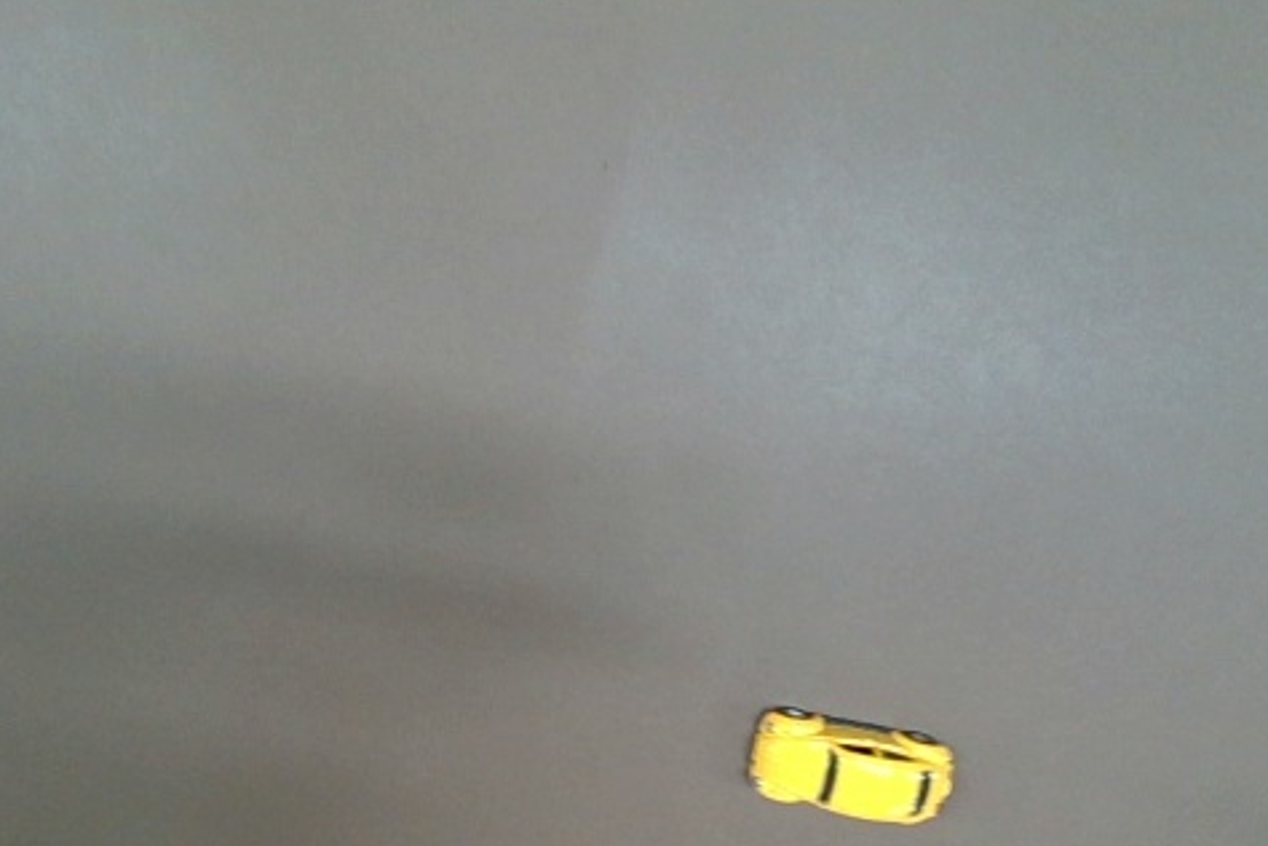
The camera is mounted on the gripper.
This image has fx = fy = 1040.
The length of the car is what? -> about 10.5 centimeters
Hey, how wide's the car? -> about 5.0 centimeters
